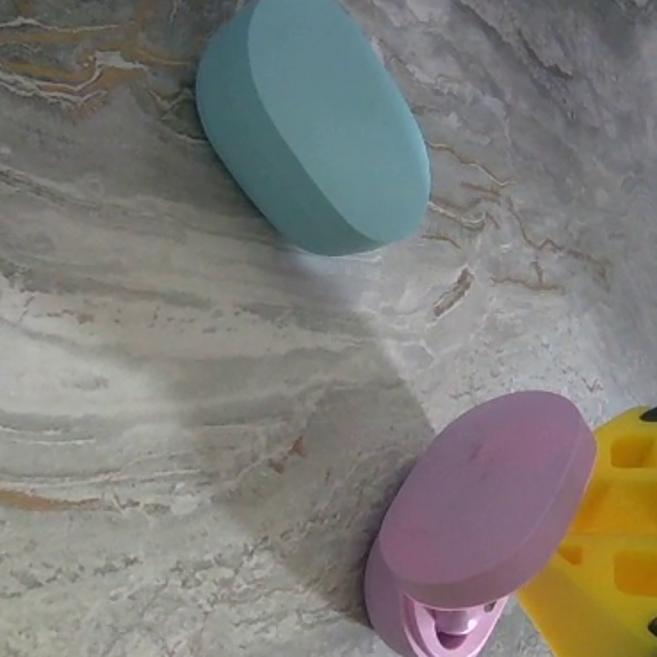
### As a diptych made by cutting this image in two, which panel omits the pink case at x=483, y=511, right or left?
left

### If this photo were placed immediately to the right of another photo, would the pink case at x=483, y=511 be closer to the join than to this photo's outer edge?
no

